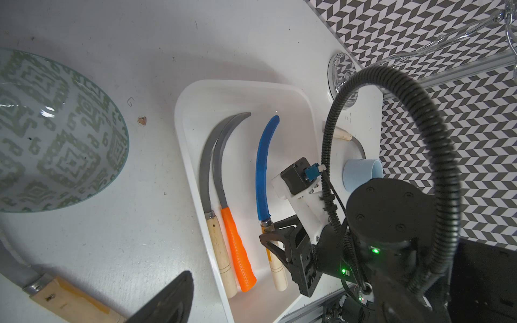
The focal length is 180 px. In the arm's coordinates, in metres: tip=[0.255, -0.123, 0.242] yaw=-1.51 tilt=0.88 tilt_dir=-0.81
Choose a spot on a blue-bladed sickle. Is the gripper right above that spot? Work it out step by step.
Blue-bladed sickle: pixel (262, 168)
Spot straight below the gripper: (167, 215)
Gap right in the picture ≈ 0.121 m
Gap up in the picture ≈ 0.065 m
Picture right, in the arm's axes = (cos(yaw), sin(yaw)) = (cos(-1.51), sin(-1.51)) = (0.061, -0.998)
Picture up, in the arm's axes = (-sin(yaw), cos(yaw)) = (0.998, 0.061)
Move = gap right × picture right + gap up × picture up = 0.121 × (0.061, -0.998) + 0.065 × (0.998, 0.061) = (0.072, -0.117) m
Target = tip + move = (0.255, -0.123) + (0.072, -0.117) = (0.327, -0.240) m
Distance to move = √(0.072² + (-0.117)²) = 0.137 m
Lined up (within 0.02 m)? 0.137 ≥ 0.02, so no
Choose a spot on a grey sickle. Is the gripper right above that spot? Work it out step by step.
Grey sickle: pixel (220, 251)
Spot straight below the gripper: (167, 215)
Gap right in the picture ≈ 0.074 m
Gap up in the picture ≈ -0.061 m
Picture right, in the arm's axes = (cos(yaw), sin(yaw)) = (cos(-1.51), sin(-1.51)) = (0.061, -0.998)
Picture up, in the arm's axes = (-sin(yaw), cos(yaw)) = (0.998, 0.061)
Move = gap right × picture right + gap up × picture up = 0.074 × (0.061, -0.998) + (-0.061) × (0.998, 0.061) = (-0.056, -0.078) m
Target = tip + move = (0.255, -0.123) + (-0.056, -0.078) = (0.199, -0.201) m
Distance to move = √((-0.056)² + (-0.078)²) = 0.096 m
Lined up (within 0.02 m)? 0.096 ≥ 0.02, so no
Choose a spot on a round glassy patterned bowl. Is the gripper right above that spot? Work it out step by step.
Round glassy patterned bowl: pixel (56, 134)
Spot straight below the gripper: (167, 215)
Gap right in the picture ≈ -0.105 m
Gap up in the picture ≈ 0.093 m
Picture right, in the arm's axes = (cos(yaw), sin(yaw)) = (cos(-1.51), sin(-1.51)) = (0.061, -0.998)
Picture up, in the arm's axes = (-sin(yaw), cos(yaw)) = (0.998, 0.061)
Move = gap right × picture right + gap up × picture up = -0.105 × (0.061, -0.998) + 0.093 × (0.998, 0.061) = (0.086, 0.110) m
Target = tip + move = (0.255, -0.123) + (0.086, 0.110) = (0.341, -0.013) m
Distance to move = √(0.086² + 0.110²) = 0.140 m
Lined up (within 0.02 m)? 0.140 ≥ 0.02, so no
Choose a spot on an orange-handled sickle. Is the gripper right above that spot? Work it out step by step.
Orange-handled sickle: pixel (237, 251)
Spot straight below the gripper: (167, 215)
Gap right in the picture ≈ 0.109 m
Gap up in the picture ≈ -0.071 m
Picture right, in the arm's axes = (cos(yaw), sin(yaw)) = (cos(-1.51), sin(-1.51)) = (0.061, -0.998)
Picture up, in the arm's axes = (-sin(yaw), cos(yaw)) = (0.998, 0.061)
Move = gap right × picture right + gap up × picture up = 0.109 × (0.061, -0.998) + (-0.071) × (0.998, 0.061) = (-0.064, -0.113) m
Target = tip + move = (0.255, -0.123) + (-0.064, -0.113) = (0.191, -0.236) m
Distance to move = √((-0.064)² + (-0.113)²) = 0.130 m
Lined up (within 0.02 m)? 0.130 ≥ 0.02, so no
